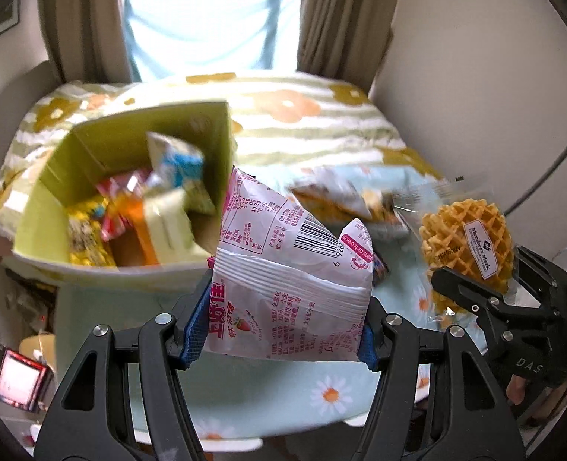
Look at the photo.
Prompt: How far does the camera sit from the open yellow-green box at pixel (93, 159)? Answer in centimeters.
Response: The open yellow-green box at pixel (93, 159) sits about 30.8 centimeters away.

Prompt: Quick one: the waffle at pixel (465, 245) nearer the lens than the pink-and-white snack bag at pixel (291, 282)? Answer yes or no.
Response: no

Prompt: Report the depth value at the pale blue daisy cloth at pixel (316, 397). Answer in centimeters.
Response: The pale blue daisy cloth at pixel (316, 397) sits about 22.2 centimeters away.

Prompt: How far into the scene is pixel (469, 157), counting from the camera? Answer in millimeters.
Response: Estimated at 638 millimeters.

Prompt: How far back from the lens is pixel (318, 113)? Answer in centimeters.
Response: Its depth is about 86.9 centimeters.

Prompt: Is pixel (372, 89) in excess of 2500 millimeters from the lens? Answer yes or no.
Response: no

